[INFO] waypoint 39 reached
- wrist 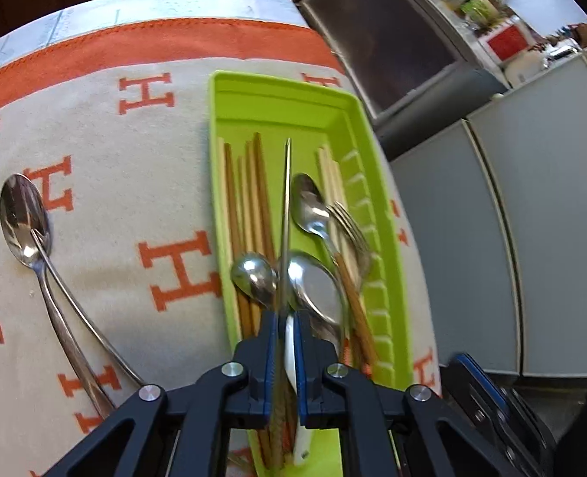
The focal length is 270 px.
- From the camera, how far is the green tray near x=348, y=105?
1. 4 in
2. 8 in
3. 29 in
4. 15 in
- 2.
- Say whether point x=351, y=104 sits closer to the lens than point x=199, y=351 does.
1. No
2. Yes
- 1.
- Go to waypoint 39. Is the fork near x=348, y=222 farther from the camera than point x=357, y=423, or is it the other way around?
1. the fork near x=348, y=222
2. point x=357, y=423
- 1.
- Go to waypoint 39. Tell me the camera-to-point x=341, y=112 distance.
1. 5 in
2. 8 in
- 2.
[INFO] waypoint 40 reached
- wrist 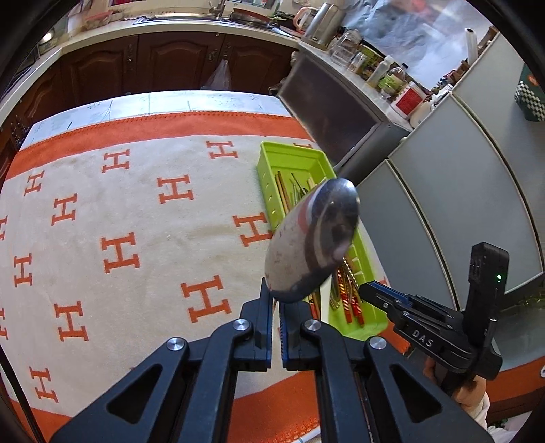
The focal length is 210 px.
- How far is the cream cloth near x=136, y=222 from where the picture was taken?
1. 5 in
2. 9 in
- 2.
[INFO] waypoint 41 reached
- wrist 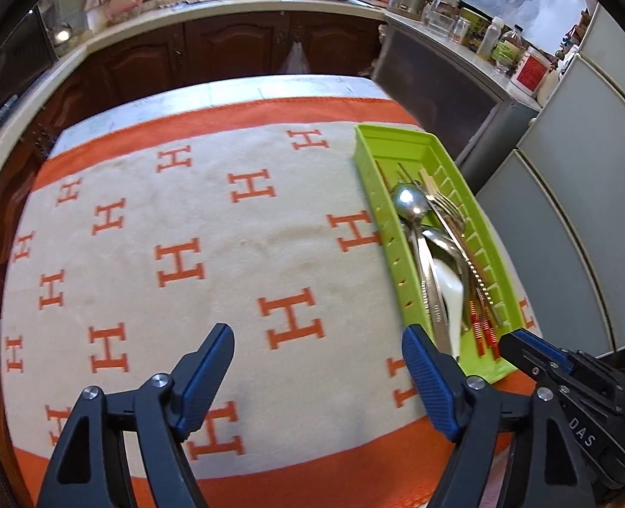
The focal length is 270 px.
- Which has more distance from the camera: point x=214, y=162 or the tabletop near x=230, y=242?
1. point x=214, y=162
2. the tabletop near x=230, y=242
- 1.
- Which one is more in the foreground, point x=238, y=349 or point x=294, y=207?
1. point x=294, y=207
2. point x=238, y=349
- 2.
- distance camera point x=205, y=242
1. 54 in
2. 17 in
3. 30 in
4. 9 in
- 4.
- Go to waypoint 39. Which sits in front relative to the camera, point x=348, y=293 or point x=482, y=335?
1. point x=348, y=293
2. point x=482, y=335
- 1.
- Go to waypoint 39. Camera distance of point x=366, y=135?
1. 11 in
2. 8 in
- 2.
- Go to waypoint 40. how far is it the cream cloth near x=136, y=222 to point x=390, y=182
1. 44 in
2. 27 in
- 2.
